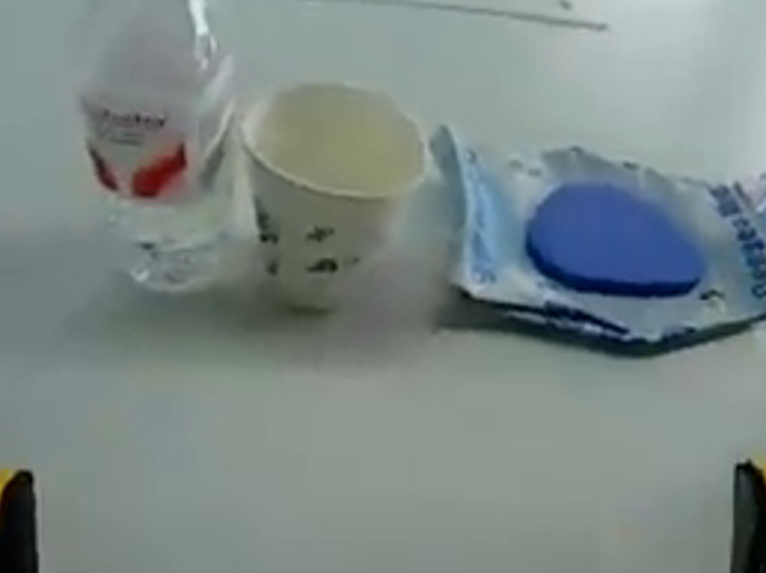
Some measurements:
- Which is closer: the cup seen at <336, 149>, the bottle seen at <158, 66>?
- The bottle
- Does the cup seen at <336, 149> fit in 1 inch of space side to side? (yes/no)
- No
